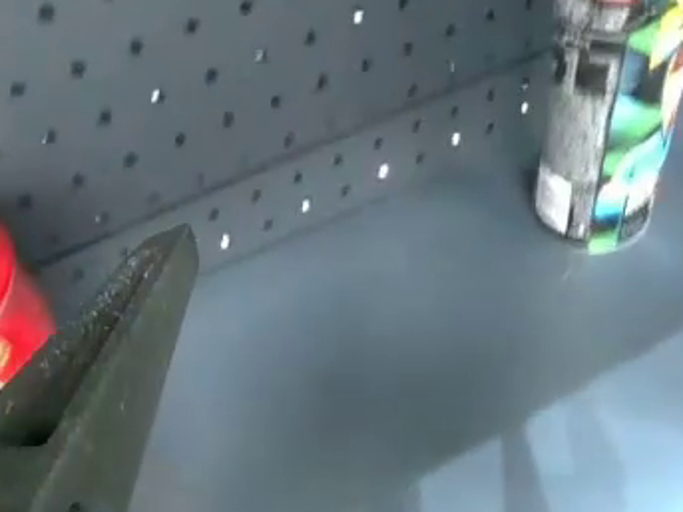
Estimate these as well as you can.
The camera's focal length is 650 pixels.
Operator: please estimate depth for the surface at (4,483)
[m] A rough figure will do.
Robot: The surface at (4,483) sits about 0.07 meters away.
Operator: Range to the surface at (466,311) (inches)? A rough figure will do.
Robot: The depth is 13 inches.
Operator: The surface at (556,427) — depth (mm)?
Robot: 277 millimeters or so.
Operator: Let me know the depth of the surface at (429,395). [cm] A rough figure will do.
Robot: I'd say 30 centimeters.
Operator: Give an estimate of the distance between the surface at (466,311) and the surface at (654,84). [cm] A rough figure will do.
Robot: Just about 14 centimeters.
